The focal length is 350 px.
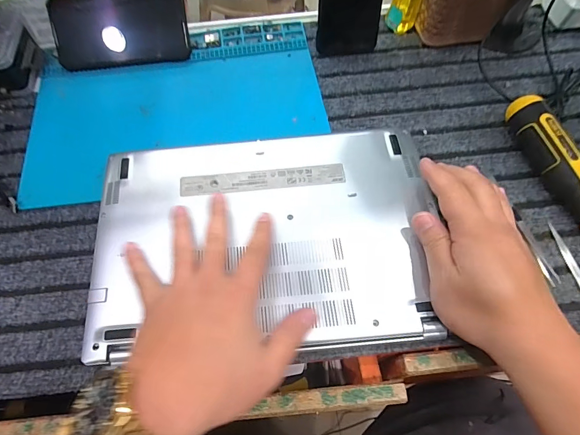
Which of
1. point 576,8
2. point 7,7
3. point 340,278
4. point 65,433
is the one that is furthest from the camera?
point 576,8

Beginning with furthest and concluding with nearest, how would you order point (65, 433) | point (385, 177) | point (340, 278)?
point (385, 177) > point (340, 278) > point (65, 433)

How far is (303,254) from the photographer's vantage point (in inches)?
12.46

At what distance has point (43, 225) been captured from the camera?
34.7 centimetres

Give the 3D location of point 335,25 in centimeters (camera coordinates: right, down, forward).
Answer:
(5.3, -23.2, 46.0)

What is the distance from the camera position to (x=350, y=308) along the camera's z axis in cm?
29.7

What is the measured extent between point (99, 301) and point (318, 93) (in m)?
0.330

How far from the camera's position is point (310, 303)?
29.6 cm

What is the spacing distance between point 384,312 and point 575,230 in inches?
8.47

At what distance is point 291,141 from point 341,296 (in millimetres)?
172

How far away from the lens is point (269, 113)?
425 mm

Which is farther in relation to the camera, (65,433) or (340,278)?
(340,278)

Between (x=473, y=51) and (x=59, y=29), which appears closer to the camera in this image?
(x=59, y=29)

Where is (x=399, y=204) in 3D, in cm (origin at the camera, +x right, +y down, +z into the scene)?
(10.2, -1.1, 34.7)

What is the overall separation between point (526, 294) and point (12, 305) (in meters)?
0.434

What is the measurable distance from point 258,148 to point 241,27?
8.62 inches

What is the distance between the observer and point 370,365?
0.318m

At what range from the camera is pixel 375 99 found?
44.4 centimetres

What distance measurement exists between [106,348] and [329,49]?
0.428 meters

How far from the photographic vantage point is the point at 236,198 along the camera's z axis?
33.1 cm

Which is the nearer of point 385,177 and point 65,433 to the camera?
point 65,433

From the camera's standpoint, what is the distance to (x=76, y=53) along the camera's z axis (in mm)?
445

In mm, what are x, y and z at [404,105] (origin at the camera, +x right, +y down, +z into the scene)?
(132, -129, 439)
